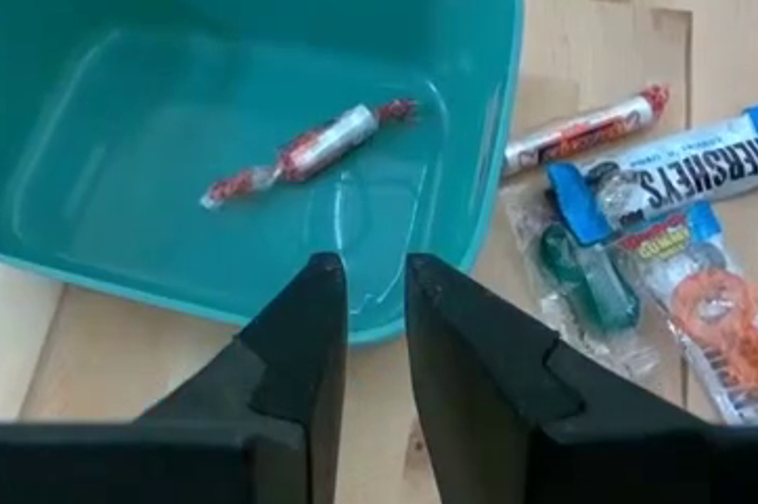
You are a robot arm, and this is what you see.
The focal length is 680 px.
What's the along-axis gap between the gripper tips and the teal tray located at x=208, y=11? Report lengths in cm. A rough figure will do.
about 20 centimetres
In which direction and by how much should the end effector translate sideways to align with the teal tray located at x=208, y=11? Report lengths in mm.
56 millimetres left
